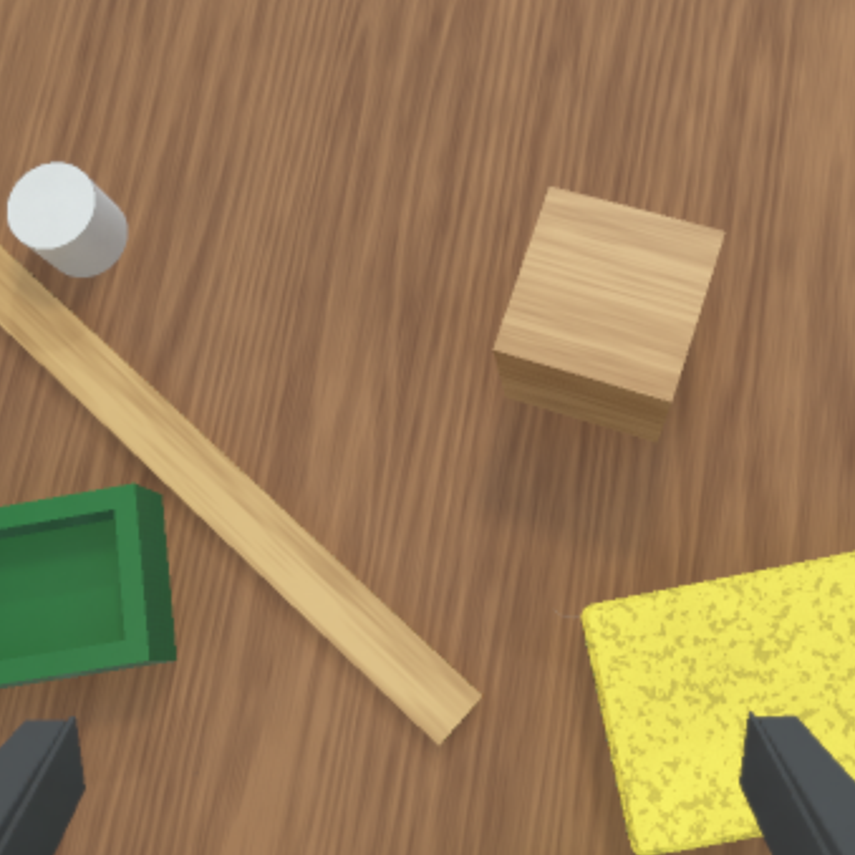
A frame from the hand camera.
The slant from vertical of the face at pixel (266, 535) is 90 deg.
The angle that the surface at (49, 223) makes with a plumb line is 90 deg.
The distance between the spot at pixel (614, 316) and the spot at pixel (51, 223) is 0.200 metres.
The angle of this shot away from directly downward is 16 deg.
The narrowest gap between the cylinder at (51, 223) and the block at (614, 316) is 0.154 metres.
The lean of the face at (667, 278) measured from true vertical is 90 deg.
